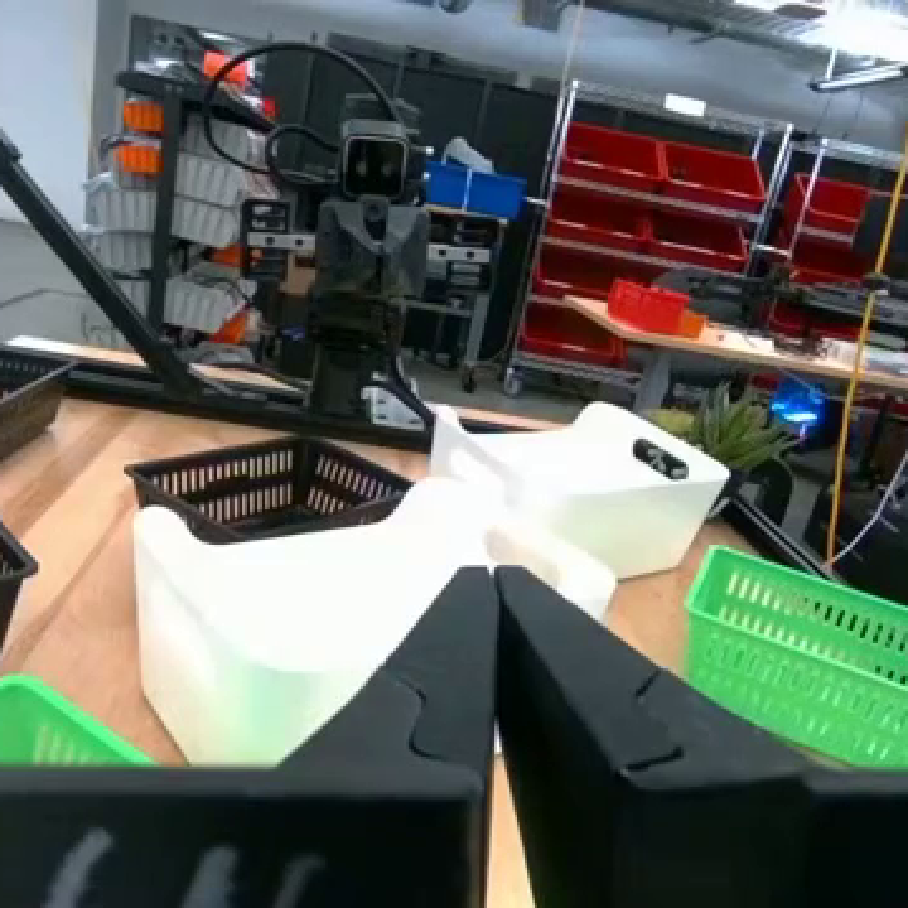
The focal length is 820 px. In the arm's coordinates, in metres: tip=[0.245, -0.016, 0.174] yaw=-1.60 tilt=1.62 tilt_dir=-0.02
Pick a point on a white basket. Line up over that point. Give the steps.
White basket: pixel (611, 513)
Spot straight below the gripper: below the image
Offset right in the image ≈ 0.140 m
Offset up in the image ≈ 0.383 m
Image right, in the arm's axes = (cos(yaw), sin(yaw)) = (cos(-1.60), sin(-1.60)) = (-0.029, -1.000)
Image up, in the arm's axes = (-sin(yaw), cos(yaw)) = (1.000, -0.029)
Move = offset right × image right + offset up × image up = 0.140 × (-0.029, -1.000) + 0.383 × (1.000, -0.029) = (0.379, -0.151) m
Target = tip + move = (0.245, -0.016) + (0.379, -0.151) = (0.624, -0.167) m
Distance to move = √(0.379² + (-0.151)²) = 0.408 m
Lined up to begin with (within 0.02 m)? 0.408 ≥ 0.02, so no
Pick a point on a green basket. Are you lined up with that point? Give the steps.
Green basket: pixel (828, 664)
Spot straight below the gripper: below the image
Offset right in the image ≈ 0.219 m
Offset up in the image ≈ 0.246 m
Image right, in the arm's axes = (cos(yaw), sin(yaw)) = (cos(-1.60), sin(-1.60)) = (-0.029, -1.000)
Image up, in the arm's axes = (-sin(yaw), cos(yaw)) = (1.000, -0.029)
Move = offset right × image right + offset up × image up = 0.219 × (-0.029, -1.000) + 0.246 × (1.000, -0.029) = (0.240, -0.226) m
Target = tip + move = (0.245, -0.016) + (0.240, -0.226) = (0.485, -0.242) m
Distance to move = √(0.240² + (-0.226)²) = 0.330 m
Lined up (within 0.02 m)? 0.330 ≥ 0.02, so no
